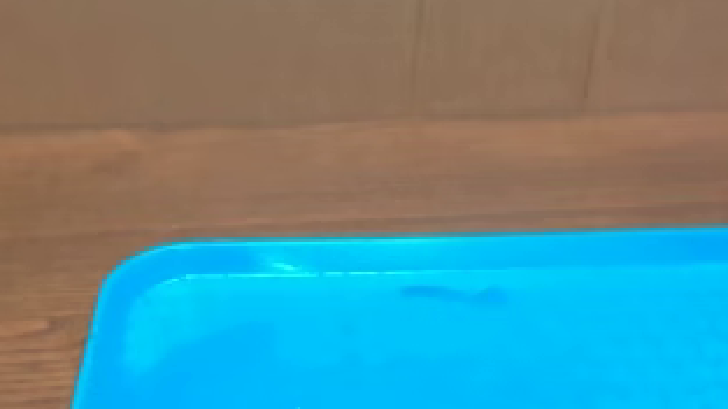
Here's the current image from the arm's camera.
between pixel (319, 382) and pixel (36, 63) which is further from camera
pixel (36, 63)
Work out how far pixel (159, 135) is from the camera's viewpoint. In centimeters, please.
58.3cm
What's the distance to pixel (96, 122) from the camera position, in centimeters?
59.7cm
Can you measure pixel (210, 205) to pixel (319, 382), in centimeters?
18.3cm
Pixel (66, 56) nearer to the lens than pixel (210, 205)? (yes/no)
no
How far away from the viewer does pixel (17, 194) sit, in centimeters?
48.8cm
